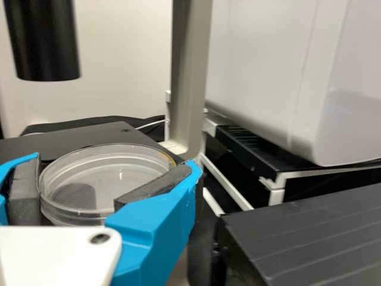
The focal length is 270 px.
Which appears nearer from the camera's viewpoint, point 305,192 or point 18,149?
point 18,149

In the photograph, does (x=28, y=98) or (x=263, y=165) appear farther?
(x=28, y=98)

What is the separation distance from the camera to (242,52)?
1.141 ft

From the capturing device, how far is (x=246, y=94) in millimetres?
353

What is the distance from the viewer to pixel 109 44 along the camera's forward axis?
0.823m

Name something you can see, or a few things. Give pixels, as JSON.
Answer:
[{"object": "petri dish", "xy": [110, 179]}]

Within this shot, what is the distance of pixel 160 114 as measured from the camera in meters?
0.977

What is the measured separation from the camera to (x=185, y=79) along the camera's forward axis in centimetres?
28.2

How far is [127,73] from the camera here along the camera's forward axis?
87.5 centimetres

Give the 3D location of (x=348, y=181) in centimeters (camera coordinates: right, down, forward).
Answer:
(19.5, 5.0, 33.0)

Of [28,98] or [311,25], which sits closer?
[311,25]

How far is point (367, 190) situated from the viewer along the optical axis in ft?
0.860

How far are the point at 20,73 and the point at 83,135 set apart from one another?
12.1cm

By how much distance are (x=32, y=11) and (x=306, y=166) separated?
0.292m

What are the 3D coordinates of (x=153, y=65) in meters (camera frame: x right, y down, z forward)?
(-0.117, -0.251, 0.899)

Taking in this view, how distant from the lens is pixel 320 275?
0.555ft

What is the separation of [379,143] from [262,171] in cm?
13.4

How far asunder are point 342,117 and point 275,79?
79 mm
